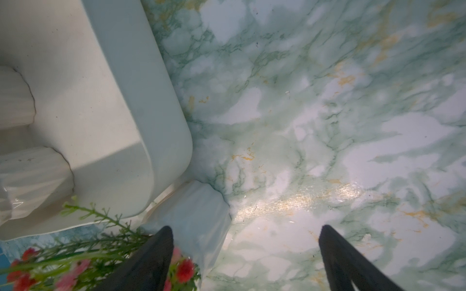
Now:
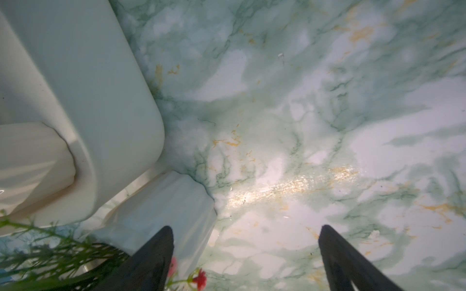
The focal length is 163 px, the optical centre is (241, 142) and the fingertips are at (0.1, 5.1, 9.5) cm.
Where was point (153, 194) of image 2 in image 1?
[183, 198]
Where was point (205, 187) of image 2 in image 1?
[223, 195]
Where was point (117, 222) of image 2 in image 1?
[157, 218]
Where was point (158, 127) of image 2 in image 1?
[189, 144]
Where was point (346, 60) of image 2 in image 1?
[336, 97]
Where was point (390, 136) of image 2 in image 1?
[373, 155]
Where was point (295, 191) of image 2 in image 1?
[299, 198]
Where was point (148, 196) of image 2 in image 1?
[179, 200]
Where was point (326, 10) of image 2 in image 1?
[320, 63]
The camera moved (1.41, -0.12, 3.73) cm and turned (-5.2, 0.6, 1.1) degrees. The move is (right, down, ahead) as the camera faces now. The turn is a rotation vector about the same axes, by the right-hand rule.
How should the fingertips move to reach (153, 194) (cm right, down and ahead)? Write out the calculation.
Same point in image 1: (183, 198)
Lens distortion: small
With the camera's turn undone = (183, 198) rotated by (5.2, -0.6, -1.1) degrees = (184, 183)
Shift in x = 184 − 153 = 31 px
Pixels from centre = 184 − 241 = -57 px
Depth = (focal length × move right − pixels from centre × move ahead) ÷ shift = (163 × 1.41 − (-57) × 3.73) ÷ 31 = (229.83 − (-212.61)) ÷ 31 = 442.44 ÷ 31 = 14.3 cm
Right of the camera ≈ -7.7 cm
Down from the camera ≈ 4.2 cm
From the fingertips = (right, down, depth) − fingertips = (-7.7, 4.2, 14.3) − (0.1, 5.1, 9.5) = (-7.8, -0.9, 4.8) cm
Would closing now pinch that exact spot? no
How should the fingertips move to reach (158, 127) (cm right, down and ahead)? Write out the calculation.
Same point in image 1: (189, 144)
Lens distortion: small
With the camera's turn undone = (189, 144) rotated by (5.2, -0.6, -1.1) degrees = (187, 130)
Shift in x = 187 − 158 = 29 px
Pixels from centre = 187 − 241 = -54 px
Depth = (focal length × move right − pixels from centre × move ahead) ÷ shift = (163 × 1.41 − (-54) × 3.73) ÷ 29 = (229.83 − (-201.42)) ÷ 29 = 431.25 ÷ 29 = 14.9 cm
Right of the camera = (x − centre x) × depth ÷ focal length = (158 − 241) × 14.9 ÷ 163 = -7.6 cm
Down from the camera = (y − centre y) × depth ÷ focal length = (127 − 142) × 14.9 ÷ 163 = -1.4 cm
From the fingertips = (right, down, depth) − fingertips = (-7.6, -1.4, 14.9) − (0.1, 5.1, 9.5) = (-7.7, -6.5, 5.4) cm
Would closing now pinch that exact spot? no
